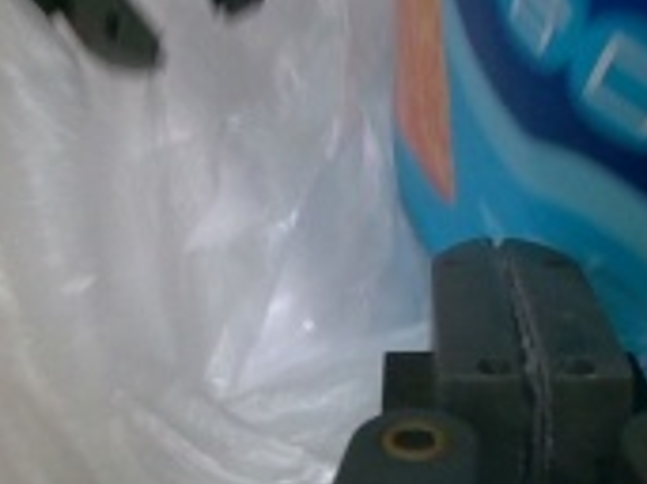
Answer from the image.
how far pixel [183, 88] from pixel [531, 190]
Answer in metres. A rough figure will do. approximately 0.16 meters
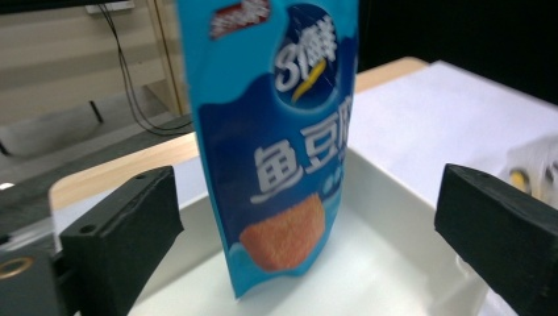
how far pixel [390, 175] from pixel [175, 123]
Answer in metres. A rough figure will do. approximately 1.44 meters
